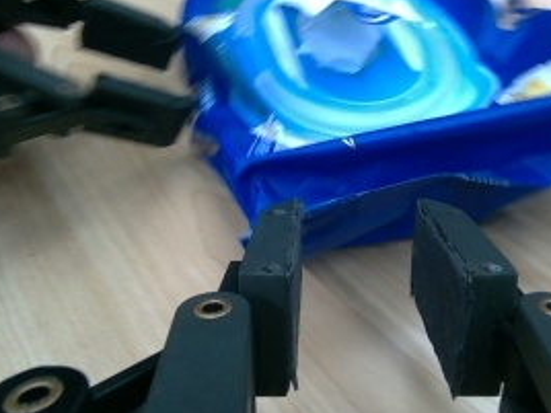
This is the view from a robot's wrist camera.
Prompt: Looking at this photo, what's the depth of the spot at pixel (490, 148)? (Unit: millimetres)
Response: It's roughly 125 millimetres from the lens.

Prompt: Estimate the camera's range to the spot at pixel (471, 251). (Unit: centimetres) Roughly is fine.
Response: Its depth is about 7 centimetres.

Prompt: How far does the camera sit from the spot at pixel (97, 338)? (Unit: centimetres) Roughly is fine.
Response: Maybe 16 centimetres.

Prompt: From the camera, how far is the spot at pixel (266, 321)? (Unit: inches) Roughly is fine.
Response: Depth: 3 inches.

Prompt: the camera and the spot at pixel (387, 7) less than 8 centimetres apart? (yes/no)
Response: No.

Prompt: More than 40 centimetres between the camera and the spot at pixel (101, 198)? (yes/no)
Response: No.

